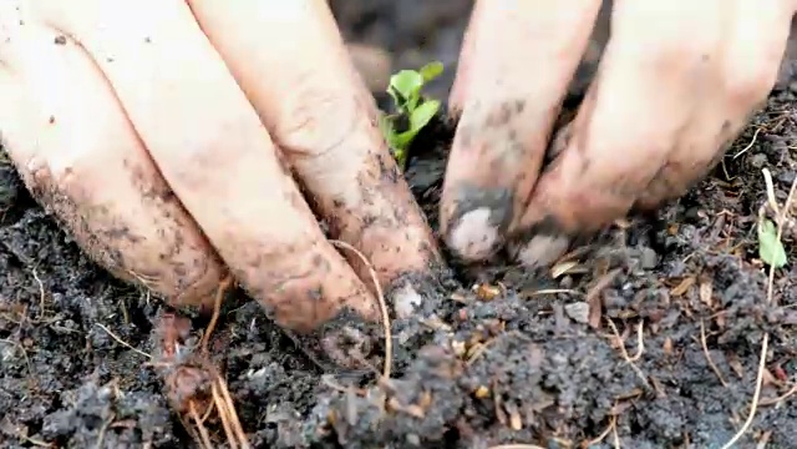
How do the young plant at pixel <409, 109> and the thin root at pixel <380, 304> compare, which is closer to the camera? Reply in plain English. Answer: Between the thin root at pixel <380, 304> and the young plant at pixel <409, 109>, the nearer to the camera turns out to be the thin root.
Estimate the distance between the camera and the spot at pixel <282, 373>. Answer in cm. Reply in plain English. Answer: Along the camera's viewing axis, the spot at pixel <282, 373> is 31.0 centimetres out.
Tell me how far into the scene the spot at pixel <62, 57> sits, measured from the camera. Answer in cm. Reply in plain English. Answer: The photo places the spot at pixel <62, 57> at a depth of 31.4 centimetres.
How far is the small green leaf at pixel <770, 245> from me, looking through this camera, in cm? Reply in plain English. Answer: Looking through the camera, the small green leaf at pixel <770, 245> is about 31.8 centimetres away.
Compute the depth of the spot at pixel <752, 144> in camera coordinates. Answer in cm. Reply in plain English. Answer: In this image, the depth of the spot at pixel <752, 144> is roughly 33.9 centimetres.
Can you measure the thin root at pixel <380, 304> to the small green leaf at pixel <770, 245>, in cm? Reply in plain English. Answer: The real-world distance between the thin root at pixel <380, 304> and the small green leaf at pixel <770, 245> is approximately 8.5 centimetres.
Say the depth of the spot at pixel <76, 136>. Answer in cm. Reply in plain English. Answer: The photo places the spot at pixel <76, 136> at a depth of 30.6 centimetres.
